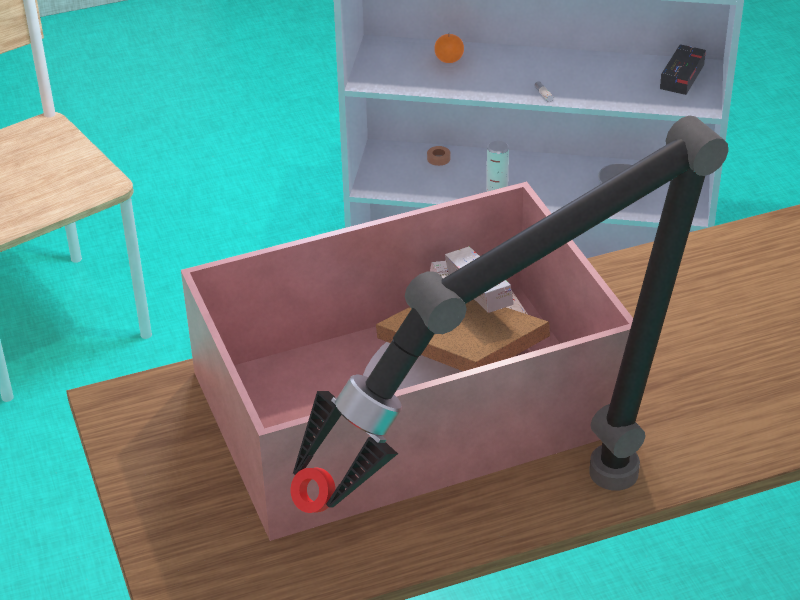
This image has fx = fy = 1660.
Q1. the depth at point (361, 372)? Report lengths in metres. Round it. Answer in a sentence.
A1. The image puts point (361, 372) at a depth of 2.7 m.

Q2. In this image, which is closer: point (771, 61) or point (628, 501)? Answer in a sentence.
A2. Of the two, point (771, 61) and point (628, 501), the one nearest the camera is point (628, 501).

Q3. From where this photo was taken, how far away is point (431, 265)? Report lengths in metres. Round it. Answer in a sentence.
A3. In this image, the depth of point (431, 265) is roughly 2.8 m.

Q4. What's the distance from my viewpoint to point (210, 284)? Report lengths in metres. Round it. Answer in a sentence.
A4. Point (210, 284) lies at roughly 2.6 m from the camera.

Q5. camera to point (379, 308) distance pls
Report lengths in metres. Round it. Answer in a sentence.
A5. From the lens, point (379, 308) is about 2.8 m away.

